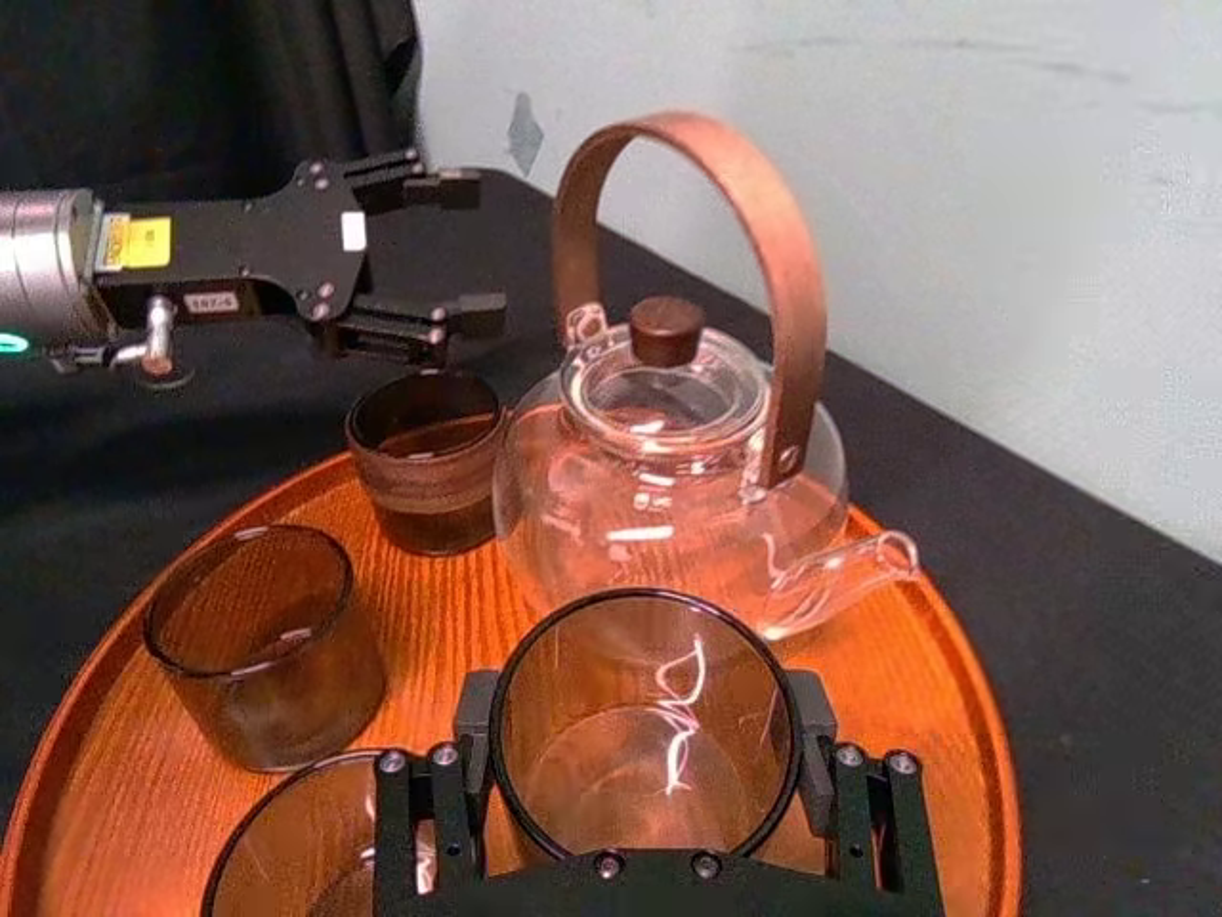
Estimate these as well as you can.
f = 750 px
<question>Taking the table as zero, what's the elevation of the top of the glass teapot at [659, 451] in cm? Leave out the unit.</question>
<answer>18.4</answer>
